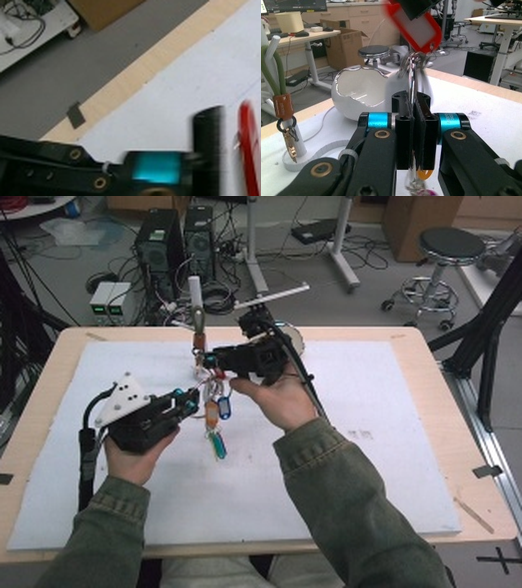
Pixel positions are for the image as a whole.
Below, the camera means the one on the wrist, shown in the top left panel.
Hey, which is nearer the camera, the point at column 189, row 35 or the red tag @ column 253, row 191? red tag @ column 253, row 191
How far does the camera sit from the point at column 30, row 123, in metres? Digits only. 1.736
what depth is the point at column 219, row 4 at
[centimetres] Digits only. 61.0
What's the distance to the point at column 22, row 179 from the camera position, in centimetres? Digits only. 18.6
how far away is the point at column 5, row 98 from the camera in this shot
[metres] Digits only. 1.957
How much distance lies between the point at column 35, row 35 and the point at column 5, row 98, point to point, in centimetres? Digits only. 34.2
